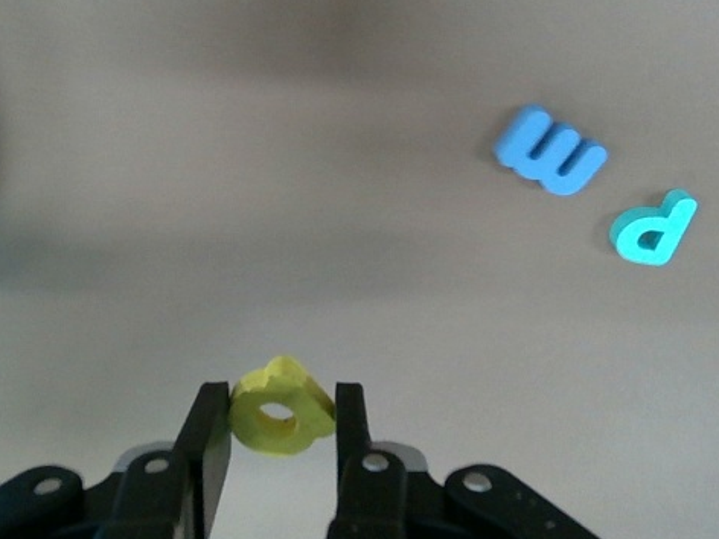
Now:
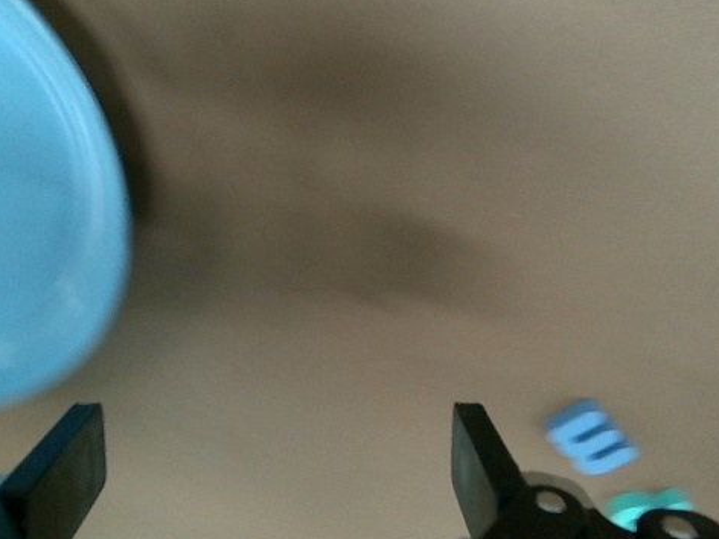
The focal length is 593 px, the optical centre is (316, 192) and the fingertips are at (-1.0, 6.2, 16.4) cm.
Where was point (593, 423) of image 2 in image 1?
[541, 127]
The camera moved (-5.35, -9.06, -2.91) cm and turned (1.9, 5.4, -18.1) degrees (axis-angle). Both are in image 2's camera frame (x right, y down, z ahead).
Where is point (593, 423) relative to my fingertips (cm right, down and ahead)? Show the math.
In image 1: (541, 127)
Lens distortion: small
Without the rotation = (541, 127) rotated by (-1.9, -5.4, 18.1) degrees = (485, 210)
Disparity in y = 210 - 423 = -213 px
Pixels from centre = 210 - 192 = 18 px
Depth = (focal length · move down - pixels from centre · move ahead) / disparity = (593 · (-9.06) - 18 · (-2.91)) / (-213) = (-5372.58 - (-52.38)) / (-213) = -5320.2 / (-213) = 25.0 cm
Right of the camera ≈ 11.8 cm
Down from the camera ≈ 9.9 cm
From the fingertips = (right, down, depth) - fingertips = (11.8, 9.9, 25.0) - (-1.0, 6.2, 16.4) = (12.8, 3.7, 8.6) cm
Is that point where the fingertips would close? no
